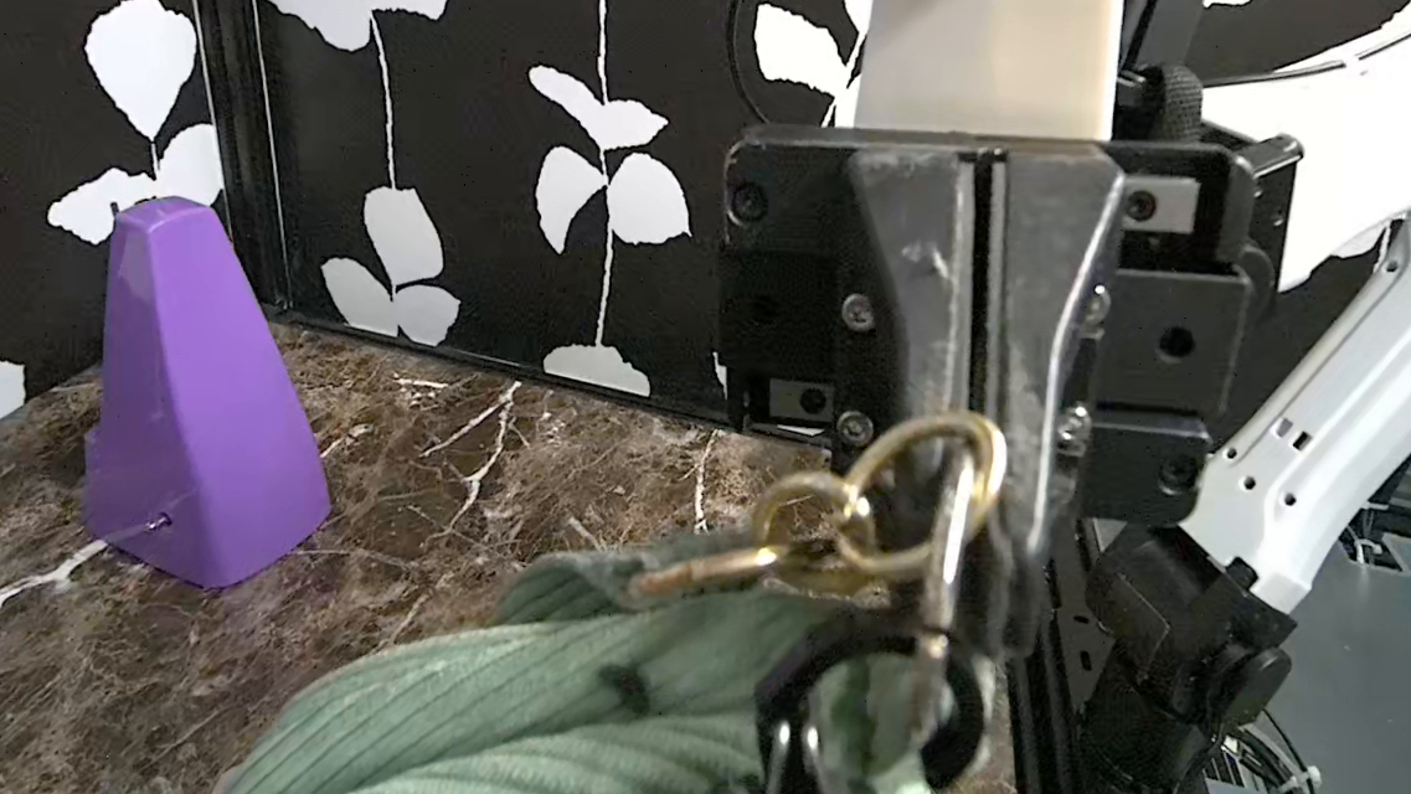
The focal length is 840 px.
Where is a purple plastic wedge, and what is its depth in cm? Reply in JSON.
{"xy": [209, 488], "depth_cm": 46.7}
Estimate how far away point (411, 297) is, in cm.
81.5
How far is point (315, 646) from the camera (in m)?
0.468
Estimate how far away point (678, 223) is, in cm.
74.1
